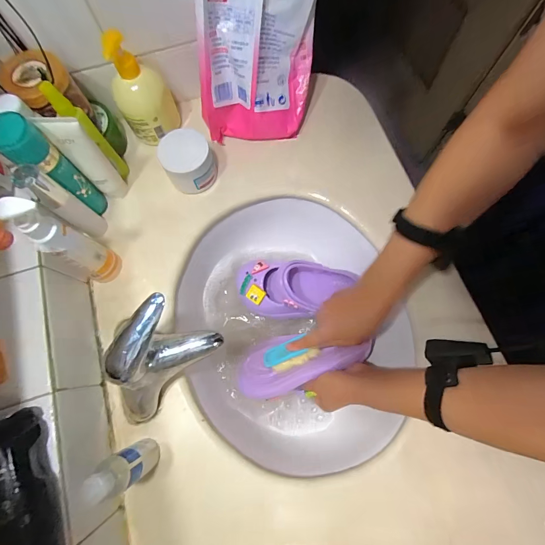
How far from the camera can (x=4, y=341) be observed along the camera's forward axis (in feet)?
1.139

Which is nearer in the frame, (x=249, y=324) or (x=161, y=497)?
(x=161, y=497)

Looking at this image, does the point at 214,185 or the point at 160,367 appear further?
the point at 214,185

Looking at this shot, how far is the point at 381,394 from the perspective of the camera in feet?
1.310

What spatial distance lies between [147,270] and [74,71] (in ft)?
1.024

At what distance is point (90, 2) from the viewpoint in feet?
1.286

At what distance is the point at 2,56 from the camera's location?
1.330 ft

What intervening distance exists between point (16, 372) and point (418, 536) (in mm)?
507

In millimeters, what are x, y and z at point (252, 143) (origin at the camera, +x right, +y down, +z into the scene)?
(-36, -231, 551)

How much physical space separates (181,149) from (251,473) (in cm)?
46.3

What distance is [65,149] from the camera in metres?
0.404

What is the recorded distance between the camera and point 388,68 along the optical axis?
1052 mm

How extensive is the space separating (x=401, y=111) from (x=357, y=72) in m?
0.290

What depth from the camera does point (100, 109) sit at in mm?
493

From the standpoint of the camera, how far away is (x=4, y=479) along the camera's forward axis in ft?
0.890

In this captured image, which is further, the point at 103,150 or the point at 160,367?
the point at 103,150

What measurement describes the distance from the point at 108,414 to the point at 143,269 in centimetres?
20.7

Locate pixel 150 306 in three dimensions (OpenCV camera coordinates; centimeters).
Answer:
(-14.0, 3.9, 35.5)

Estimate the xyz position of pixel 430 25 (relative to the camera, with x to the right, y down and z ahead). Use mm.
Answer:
(484, -757, 946)

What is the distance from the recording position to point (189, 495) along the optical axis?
1.271ft

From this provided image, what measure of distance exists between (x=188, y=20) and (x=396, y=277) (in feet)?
1.502
